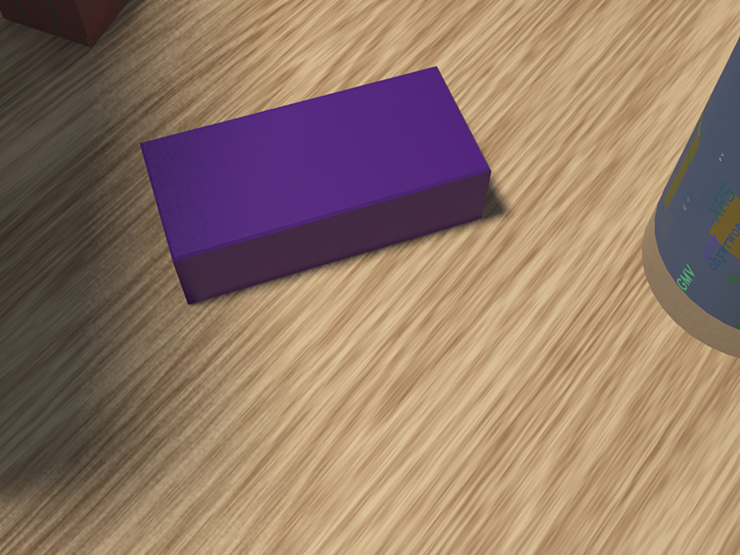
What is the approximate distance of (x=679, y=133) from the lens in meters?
0.31

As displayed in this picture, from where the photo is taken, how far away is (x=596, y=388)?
0.27 m

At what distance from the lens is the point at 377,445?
255 mm

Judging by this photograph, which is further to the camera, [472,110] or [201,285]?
[472,110]

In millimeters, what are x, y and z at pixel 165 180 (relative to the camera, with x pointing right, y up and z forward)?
(-61, 29, 268)

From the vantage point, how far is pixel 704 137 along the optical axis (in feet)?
0.77

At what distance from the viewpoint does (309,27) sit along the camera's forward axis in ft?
1.11

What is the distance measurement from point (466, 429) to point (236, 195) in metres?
0.10

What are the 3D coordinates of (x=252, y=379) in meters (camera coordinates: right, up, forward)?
(-0.035, -0.030, 0.266)

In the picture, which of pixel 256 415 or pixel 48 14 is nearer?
pixel 256 415

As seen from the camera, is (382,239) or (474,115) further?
(474,115)

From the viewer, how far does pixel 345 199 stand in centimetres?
26.5

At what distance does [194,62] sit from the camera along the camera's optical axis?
32.9cm

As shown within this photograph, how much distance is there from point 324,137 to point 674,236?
0.357 ft

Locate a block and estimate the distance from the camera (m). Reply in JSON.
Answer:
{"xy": [314, 182], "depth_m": 0.268}

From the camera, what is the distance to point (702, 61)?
13.03 inches

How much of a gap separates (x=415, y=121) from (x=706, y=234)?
9.4 cm

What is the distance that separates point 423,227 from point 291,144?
0.05 metres
